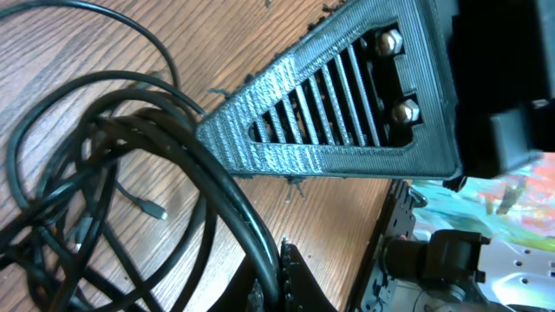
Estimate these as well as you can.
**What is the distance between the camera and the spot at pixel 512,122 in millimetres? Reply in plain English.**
Looking through the camera, the spot at pixel 512,122 is about 76 mm away.

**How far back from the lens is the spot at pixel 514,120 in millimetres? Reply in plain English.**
The photo places the spot at pixel 514,120 at a depth of 76 mm.

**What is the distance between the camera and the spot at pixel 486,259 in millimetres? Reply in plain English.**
The photo places the spot at pixel 486,259 at a depth of 331 mm.

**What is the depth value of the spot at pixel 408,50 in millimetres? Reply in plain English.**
The camera is separated from the spot at pixel 408,50 by 79 mm.

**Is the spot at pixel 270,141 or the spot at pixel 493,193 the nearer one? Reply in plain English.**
Of the spot at pixel 270,141 and the spot at pixel 493,193, the shallower in depth is the spot at pixel 270,141.

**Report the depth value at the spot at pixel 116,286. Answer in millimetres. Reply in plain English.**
The spot at pixel 116,286 appears at a camera distance of 264 mm.

